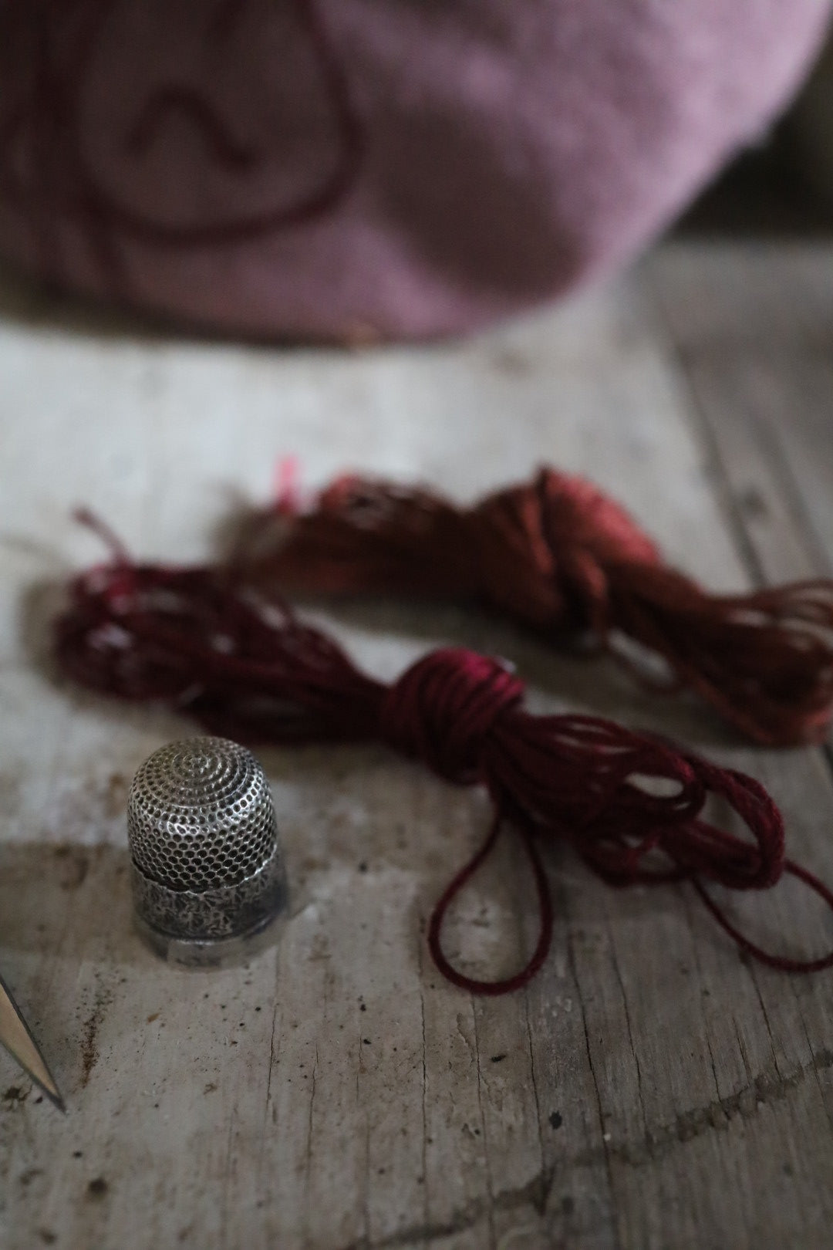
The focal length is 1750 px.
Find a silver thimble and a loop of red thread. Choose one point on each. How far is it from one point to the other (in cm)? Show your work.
Silver thimble: pixel (203, 850), depth ~ 18.2 cm
Loop of red thread: pixel (456, 890), depth ~ 19.8 cm
Gap in the image plane ~ 2.8 cm
Depth gap = 19.8 - 18.2 = 1.6 cm
Straight-line distance = sqrt(gap in the image plane**2 + depth gap**2) = sqrt(2.8**2 + 1.6**2) = 3.2 cm
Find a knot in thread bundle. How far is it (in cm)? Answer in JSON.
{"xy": [449, 710], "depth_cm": 20.3}
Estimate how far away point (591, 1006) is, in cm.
18.9
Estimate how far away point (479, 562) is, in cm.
23.1
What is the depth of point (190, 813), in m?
0.182
